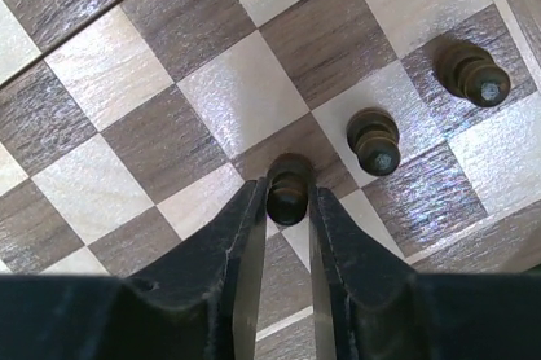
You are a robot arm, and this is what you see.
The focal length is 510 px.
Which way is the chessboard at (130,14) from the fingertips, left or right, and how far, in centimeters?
left: 4.6
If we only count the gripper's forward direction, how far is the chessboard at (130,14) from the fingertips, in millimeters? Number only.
41
